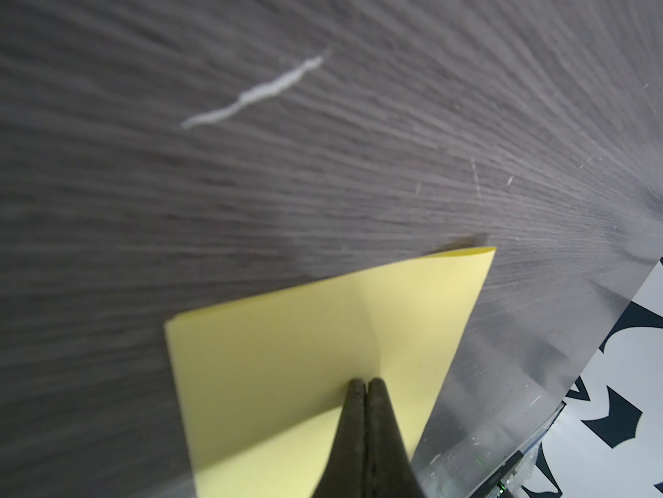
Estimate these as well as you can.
Measure the straight-line distance from the sheet located at 301,336 to point 496,208. I need it in meters. Round it.
Answer: 0.07
Measure the straight-line distance from point 518,157 to point 561,143. I need it in meters. Round it.
Answer: 0.03
Measure the straight-line distance from point 475,367 to point 185,428. I need it in meters. Round it.
Answer: 0.14
